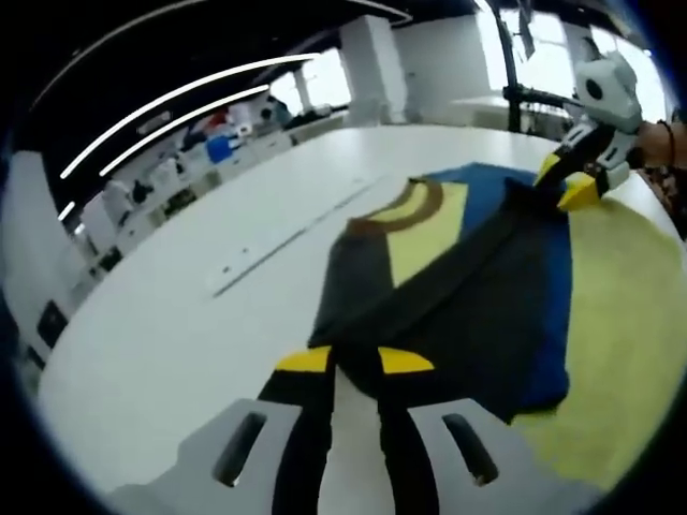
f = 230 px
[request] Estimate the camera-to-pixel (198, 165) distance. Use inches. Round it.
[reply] It's 65 in away.
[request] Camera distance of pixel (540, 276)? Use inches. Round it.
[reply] The depth is 5 in.
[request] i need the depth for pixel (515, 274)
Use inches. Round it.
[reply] It's about 5 in away.
